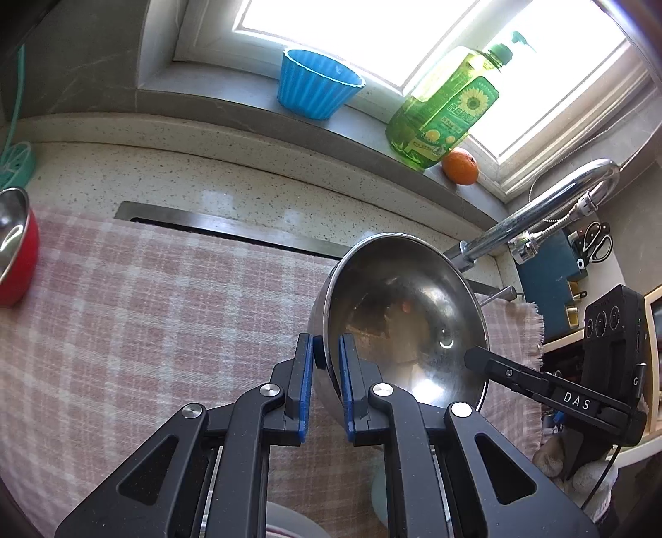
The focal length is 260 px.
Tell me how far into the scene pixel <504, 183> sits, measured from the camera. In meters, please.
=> That's 0.520 m.
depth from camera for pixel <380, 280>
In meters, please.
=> That's 0.178 m.
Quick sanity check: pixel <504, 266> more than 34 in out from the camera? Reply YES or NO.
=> NO
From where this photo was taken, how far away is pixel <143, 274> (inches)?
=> Depth: 6.9 in.
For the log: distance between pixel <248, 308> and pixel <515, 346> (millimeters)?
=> Just about 494 mm.
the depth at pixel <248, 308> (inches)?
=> 8.2 in.
